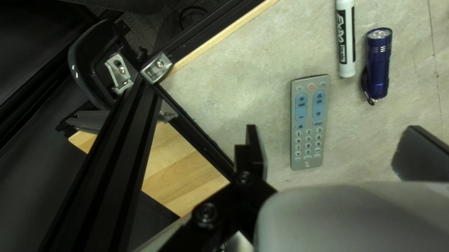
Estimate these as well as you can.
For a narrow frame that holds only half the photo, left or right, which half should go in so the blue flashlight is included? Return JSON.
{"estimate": "right"}
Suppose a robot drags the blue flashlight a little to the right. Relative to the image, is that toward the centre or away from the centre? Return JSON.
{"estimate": "away from the centre"}
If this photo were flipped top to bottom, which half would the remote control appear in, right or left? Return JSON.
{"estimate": "right"}
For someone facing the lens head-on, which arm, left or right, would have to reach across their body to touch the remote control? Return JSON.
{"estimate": "right"}
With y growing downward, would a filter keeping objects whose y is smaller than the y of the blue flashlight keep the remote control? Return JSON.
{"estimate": "no"}
